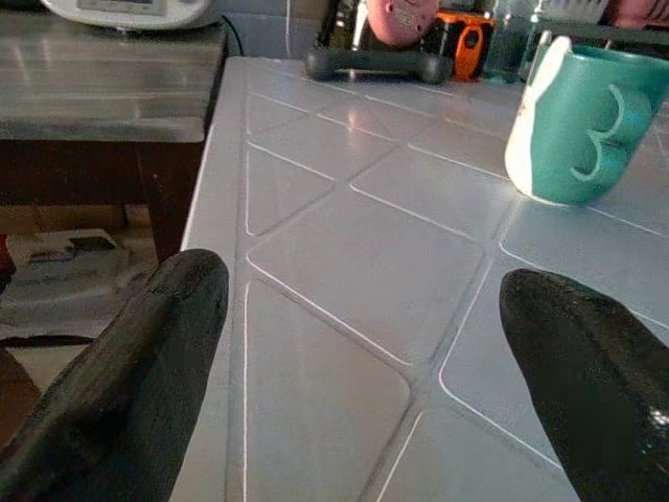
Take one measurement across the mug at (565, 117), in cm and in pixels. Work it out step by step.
True span ≈ 7.5 cm
Edge pixels: (520, 103), (640, 142)
Span in pixels = √((640 - 520)² + (142 - 103)²) = 126 px
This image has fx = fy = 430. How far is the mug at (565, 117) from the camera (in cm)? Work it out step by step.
Distance from the camera = focal length × true span / span in pixels = 430 × 7.5 / 126 = 25.6 cm
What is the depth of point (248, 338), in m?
0.16
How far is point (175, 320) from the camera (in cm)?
7.0
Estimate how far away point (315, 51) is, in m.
0.52
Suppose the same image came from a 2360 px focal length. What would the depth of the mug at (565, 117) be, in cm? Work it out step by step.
Distance from the camera = focal length × true span / span in pixels = 2360 × 7.5 / 126 = 140.5 cm
